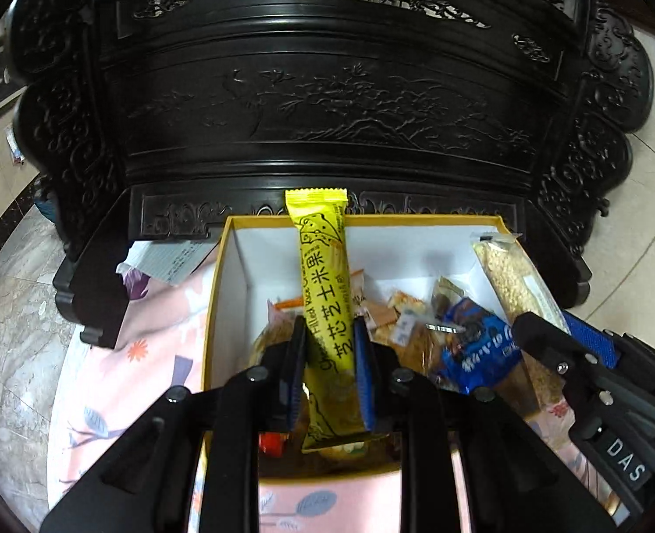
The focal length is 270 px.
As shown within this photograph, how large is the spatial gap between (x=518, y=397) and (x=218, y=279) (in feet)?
0.949

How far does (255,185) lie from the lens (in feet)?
1.044

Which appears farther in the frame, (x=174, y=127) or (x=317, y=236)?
(x=174, y=127)

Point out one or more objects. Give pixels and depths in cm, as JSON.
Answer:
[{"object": "long yellow snack bar", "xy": [325, 292], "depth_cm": 11.9}, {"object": "open yellow box", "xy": [213, 309], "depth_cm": 18.9}, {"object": "white paper", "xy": [167, 261], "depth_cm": 35.3}, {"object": "blue packet", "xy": [478, 349], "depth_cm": 21.3}, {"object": "carved black wooden cabinet", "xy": [329, 99], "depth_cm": 25.2}, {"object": "pink floral tablecloth", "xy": [123, 371], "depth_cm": 22.8}]

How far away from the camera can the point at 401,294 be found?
1.041 ft

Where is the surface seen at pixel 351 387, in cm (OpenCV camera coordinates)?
(1.0, 5.0, 10.5)

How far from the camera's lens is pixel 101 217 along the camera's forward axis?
0.790 feet

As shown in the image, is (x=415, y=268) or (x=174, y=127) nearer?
(x=174, y=127)

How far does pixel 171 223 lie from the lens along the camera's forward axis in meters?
0.312

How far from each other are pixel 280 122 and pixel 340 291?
0.235 metres

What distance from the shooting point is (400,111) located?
26.5cm

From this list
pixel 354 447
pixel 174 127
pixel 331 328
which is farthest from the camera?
pixel 174 127

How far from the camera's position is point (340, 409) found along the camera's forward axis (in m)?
0.101

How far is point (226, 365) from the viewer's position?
20.0 cm

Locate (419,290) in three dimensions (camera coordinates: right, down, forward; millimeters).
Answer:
(124, 33, 348)

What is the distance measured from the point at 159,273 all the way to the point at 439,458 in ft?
1.302

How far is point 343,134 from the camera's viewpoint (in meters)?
0.286

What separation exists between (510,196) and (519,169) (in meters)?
0.051
